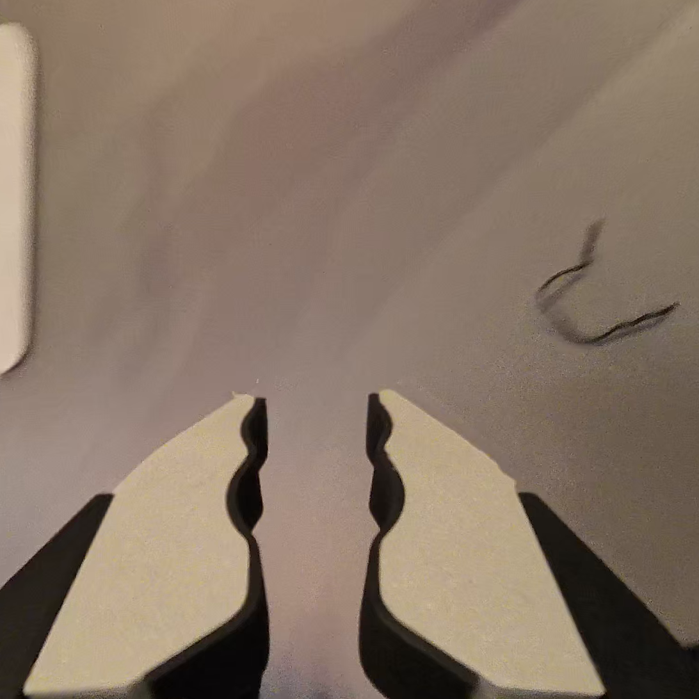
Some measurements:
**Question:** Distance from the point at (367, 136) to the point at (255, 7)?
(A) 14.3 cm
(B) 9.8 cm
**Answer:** (B) 9.8 cm

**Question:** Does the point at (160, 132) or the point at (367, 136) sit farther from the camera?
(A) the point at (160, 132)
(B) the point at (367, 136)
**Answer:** (A) the point at (160, 132)

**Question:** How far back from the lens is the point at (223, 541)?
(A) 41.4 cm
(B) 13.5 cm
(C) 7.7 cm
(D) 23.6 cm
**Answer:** (C) 7.7 cm

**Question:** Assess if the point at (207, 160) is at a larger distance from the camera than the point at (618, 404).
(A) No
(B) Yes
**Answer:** (B) Yes

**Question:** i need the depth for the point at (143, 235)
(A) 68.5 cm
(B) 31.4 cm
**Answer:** (B) 31.4 cm

